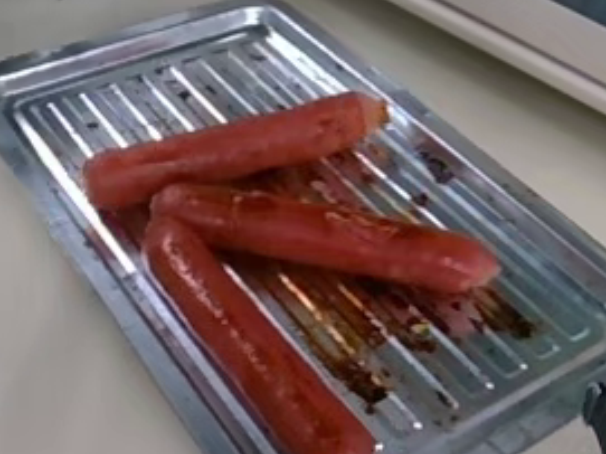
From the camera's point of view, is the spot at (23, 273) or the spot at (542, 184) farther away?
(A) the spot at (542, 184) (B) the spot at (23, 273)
(A)
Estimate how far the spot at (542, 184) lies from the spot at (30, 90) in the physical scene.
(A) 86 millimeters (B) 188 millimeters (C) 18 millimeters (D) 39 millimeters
(B)
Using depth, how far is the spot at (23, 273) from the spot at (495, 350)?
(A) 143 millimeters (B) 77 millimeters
(A)
